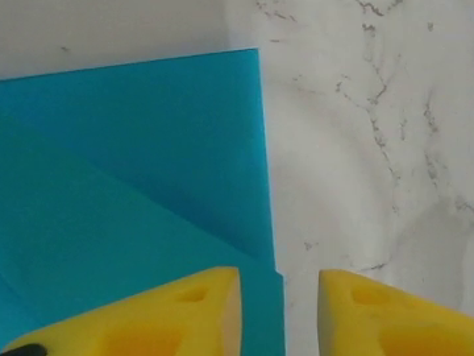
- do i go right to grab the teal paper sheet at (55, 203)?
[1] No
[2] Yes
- 1
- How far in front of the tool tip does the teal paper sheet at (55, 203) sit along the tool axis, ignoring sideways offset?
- 0.014 metres.
